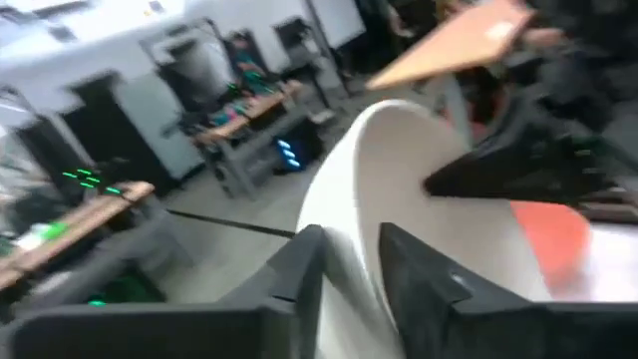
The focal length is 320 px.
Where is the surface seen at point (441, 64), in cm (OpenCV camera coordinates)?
(72.2, -71.7, 194.7)

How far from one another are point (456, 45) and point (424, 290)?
247.1 cm

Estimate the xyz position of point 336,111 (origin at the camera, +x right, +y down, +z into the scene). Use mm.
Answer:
(218, -1095, 4968)

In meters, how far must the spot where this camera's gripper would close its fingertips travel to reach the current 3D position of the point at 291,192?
3.611

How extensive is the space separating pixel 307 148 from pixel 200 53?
156.9 centimetres

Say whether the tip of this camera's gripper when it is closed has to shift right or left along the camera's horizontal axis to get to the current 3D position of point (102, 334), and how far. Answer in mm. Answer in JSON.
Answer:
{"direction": "left", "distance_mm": 34}

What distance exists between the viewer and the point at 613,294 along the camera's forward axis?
0.443 m

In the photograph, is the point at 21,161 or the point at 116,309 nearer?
the point at 116,309

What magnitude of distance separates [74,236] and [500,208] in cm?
269.8

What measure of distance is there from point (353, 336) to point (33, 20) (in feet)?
15.211

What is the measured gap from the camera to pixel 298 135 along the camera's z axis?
390.5cm

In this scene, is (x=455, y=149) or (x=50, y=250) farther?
(x=50, y=250)

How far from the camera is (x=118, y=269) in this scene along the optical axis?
7.274 ft

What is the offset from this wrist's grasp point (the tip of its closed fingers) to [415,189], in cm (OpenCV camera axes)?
(4.3, -1.5, 7.4)

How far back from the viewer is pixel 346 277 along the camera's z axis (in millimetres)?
92

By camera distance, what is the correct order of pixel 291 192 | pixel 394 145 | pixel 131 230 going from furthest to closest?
1. pixel 291 192
2. pixel 131 230
3. pixel 394 145

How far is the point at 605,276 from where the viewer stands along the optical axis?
469mm

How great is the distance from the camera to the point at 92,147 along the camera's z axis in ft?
11.560

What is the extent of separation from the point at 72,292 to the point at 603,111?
2.646 meters

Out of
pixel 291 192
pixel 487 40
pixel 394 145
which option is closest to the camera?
pixel 394 145

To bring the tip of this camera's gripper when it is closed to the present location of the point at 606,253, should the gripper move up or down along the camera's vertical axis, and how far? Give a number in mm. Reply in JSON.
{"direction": "down", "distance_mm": 93}

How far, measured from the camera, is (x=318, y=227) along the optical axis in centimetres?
10.0

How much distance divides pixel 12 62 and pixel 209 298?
3.130m

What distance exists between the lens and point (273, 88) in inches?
147.01

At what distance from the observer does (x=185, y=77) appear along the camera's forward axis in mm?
3008

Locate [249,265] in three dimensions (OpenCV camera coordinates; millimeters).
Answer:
(-606, 696, 2690)
